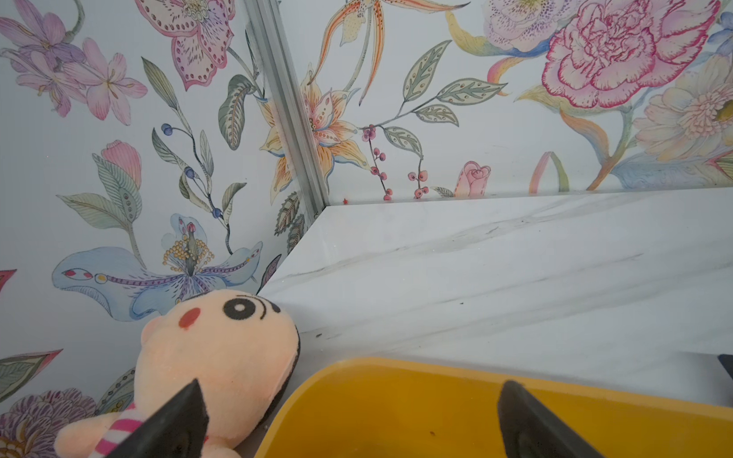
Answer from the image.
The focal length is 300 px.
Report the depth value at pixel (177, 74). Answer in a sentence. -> Pixel (177, 74) is at a depth of 32.8 centimetres.
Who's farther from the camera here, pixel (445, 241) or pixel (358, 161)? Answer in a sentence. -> Ranking pixel (445, 241) and pixel (358, 161) by depth, the farther comes out as pixel (358, 161).
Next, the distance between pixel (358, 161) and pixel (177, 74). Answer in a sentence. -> Between pixel (358, 161) and pixel (177, 74), the distance is 29.0 centimetres.
